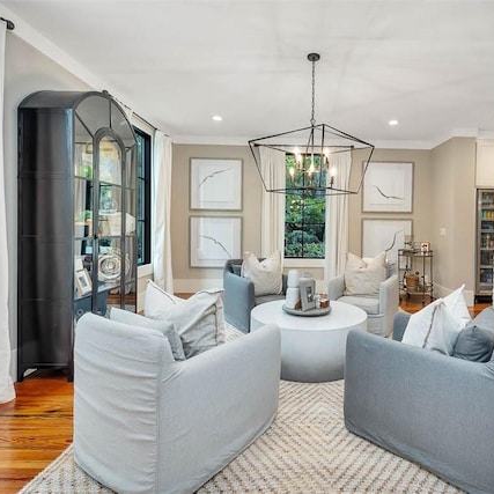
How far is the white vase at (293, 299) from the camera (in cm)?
316.6
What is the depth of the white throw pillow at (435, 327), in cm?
182.4
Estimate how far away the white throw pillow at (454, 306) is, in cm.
213.2
